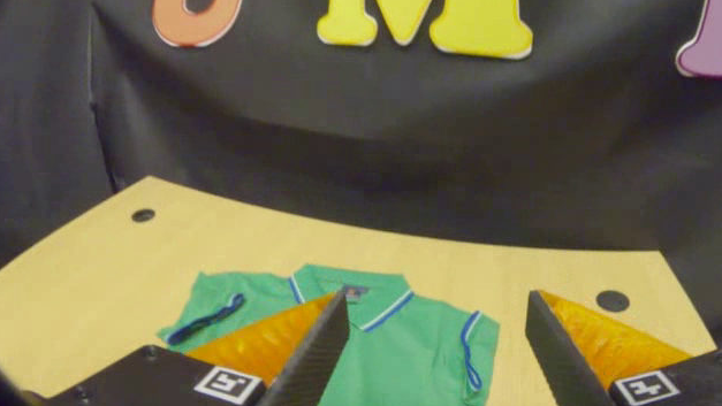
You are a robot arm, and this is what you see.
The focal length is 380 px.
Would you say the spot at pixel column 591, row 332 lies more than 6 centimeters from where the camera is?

Yep.

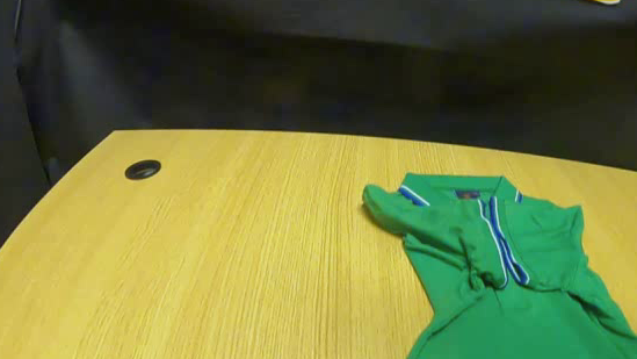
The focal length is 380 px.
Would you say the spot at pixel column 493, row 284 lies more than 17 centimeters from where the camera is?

Yep.

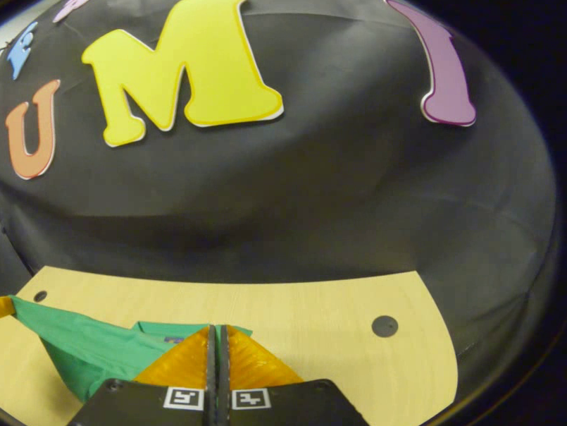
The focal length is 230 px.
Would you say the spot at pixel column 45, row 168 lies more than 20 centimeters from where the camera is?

Yep.

